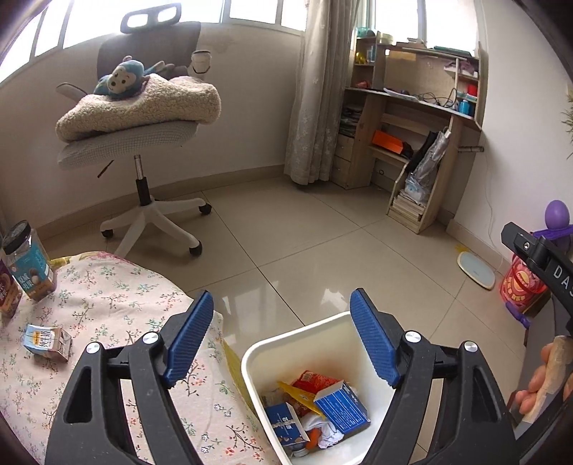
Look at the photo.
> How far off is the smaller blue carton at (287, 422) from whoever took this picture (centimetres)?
30.5 centimetres
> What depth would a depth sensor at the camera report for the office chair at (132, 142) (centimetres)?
45.6 centimetres
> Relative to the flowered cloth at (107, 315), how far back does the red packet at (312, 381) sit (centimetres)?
11.7 centimetres
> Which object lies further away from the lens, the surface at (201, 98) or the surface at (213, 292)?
the surface at (213, 292)
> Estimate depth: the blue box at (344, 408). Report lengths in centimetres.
30.0 centimetres
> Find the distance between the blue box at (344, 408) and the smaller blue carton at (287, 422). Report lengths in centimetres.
11.0 centimetres
